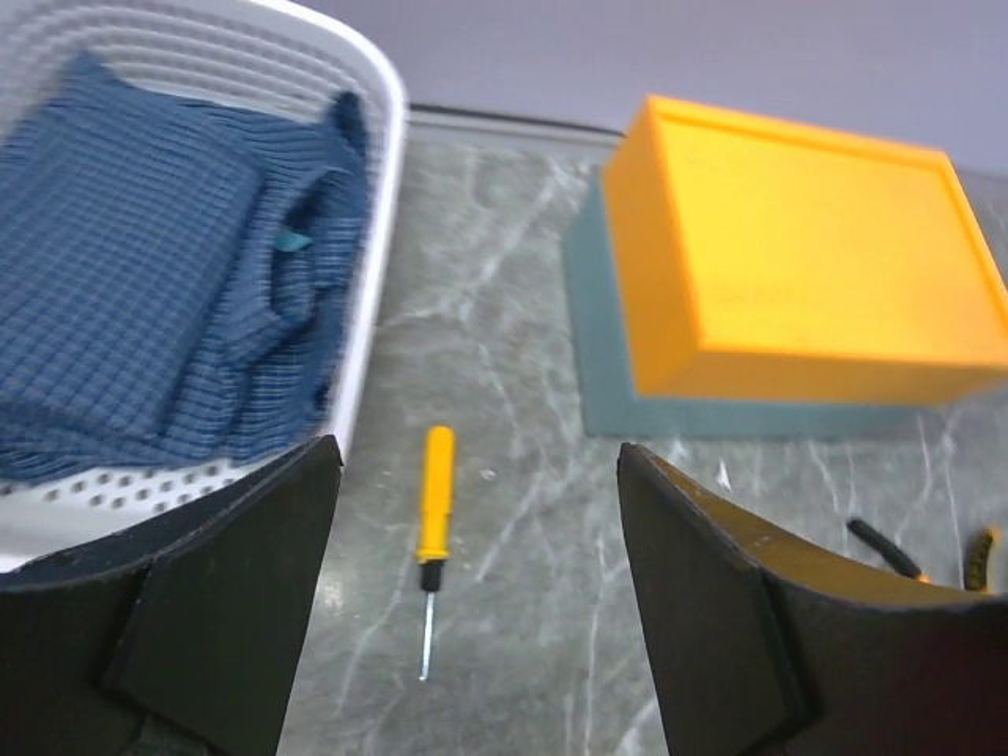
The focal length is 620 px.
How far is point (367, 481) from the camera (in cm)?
37.6
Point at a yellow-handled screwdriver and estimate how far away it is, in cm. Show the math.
Pixel: (435, 500)
Edge pixels: (425, 679), (440, 426)
Apparent size = sqrt((440 - 425)^2 + (679 - 426)^2) = 253 px
Physical size: about 14.5 cm
Depth = focal length * physical size / apparent size = 620 * 14.5 / 253 = 35.5 cm
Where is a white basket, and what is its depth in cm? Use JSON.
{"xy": [274, 55], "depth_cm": 40.8}
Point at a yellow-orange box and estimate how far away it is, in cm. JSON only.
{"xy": [804, 263], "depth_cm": 34.2}
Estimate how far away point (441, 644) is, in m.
0.352
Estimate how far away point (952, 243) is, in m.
0.387
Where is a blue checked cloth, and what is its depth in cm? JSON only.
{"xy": [174, 334], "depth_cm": 33.0}
